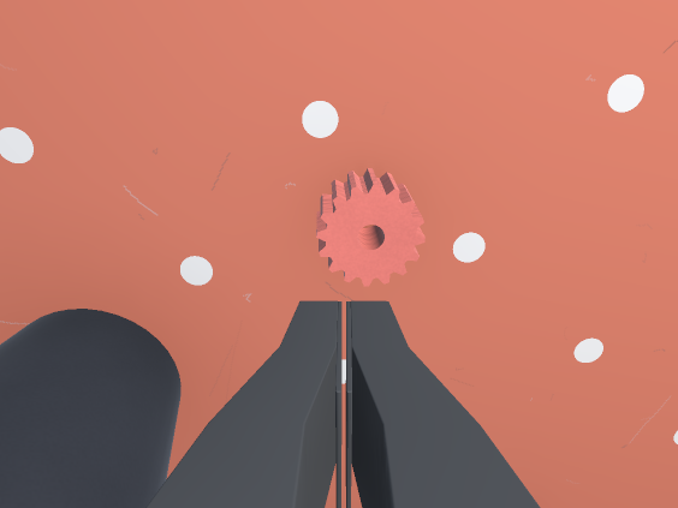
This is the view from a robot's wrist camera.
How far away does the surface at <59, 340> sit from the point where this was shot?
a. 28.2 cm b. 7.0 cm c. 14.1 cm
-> c
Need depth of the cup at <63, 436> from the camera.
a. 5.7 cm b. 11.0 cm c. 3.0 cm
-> b
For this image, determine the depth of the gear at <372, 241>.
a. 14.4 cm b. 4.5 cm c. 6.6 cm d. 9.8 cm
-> a
